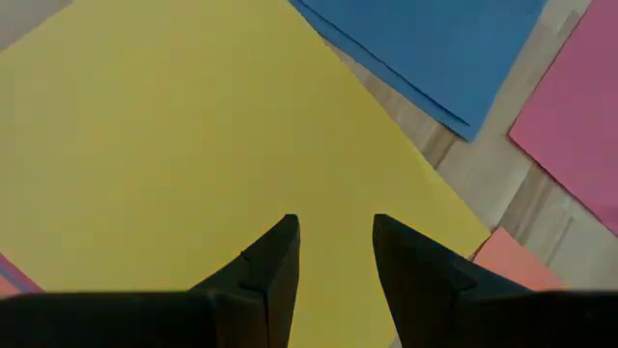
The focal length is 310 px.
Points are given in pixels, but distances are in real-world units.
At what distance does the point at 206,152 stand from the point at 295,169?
6.2cm

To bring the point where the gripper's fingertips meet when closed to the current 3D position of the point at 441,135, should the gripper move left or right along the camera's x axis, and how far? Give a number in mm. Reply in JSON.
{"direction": "right", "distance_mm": 92}

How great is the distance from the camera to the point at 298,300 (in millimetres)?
218

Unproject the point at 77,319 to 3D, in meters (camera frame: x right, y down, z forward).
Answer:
(-0.026, 0.016, 0.035)

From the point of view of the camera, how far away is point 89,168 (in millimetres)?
194

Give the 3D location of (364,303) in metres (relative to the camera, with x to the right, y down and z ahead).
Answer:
(0.039, 0.091, 0.227)

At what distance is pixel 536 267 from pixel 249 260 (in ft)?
0.92

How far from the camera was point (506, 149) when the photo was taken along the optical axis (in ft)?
0.84

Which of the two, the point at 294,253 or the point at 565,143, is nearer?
the point at 294,253

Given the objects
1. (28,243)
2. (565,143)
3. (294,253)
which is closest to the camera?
(294,253)

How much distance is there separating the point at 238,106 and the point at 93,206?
11.1 cm

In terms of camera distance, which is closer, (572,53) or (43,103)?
(43,103)

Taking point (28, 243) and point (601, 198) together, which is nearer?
point (28, 243)

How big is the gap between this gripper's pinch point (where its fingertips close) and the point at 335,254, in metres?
0.12

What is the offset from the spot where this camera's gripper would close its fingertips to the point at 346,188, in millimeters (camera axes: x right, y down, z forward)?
(15, -11, 118)

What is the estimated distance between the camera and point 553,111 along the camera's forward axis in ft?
0.88

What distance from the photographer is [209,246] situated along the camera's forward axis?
207mm

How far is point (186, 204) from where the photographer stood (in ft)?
0.67

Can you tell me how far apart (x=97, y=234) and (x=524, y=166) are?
323mm

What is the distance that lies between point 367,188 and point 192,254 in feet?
0.42

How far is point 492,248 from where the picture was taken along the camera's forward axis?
0.819 ft

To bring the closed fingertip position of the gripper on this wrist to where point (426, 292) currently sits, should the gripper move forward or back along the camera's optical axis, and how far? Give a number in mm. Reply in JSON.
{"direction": "back", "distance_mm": 40}

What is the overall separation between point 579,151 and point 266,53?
280 millimetres

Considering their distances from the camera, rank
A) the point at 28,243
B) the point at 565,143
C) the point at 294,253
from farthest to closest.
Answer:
the point at 565,143, the point at 28,243, the point at 294,253

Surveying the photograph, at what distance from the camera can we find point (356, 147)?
0.756 feet

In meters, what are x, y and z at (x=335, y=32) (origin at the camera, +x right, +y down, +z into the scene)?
(0.018, -0.108, 0.231)

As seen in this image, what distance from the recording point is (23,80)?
18.9 cm
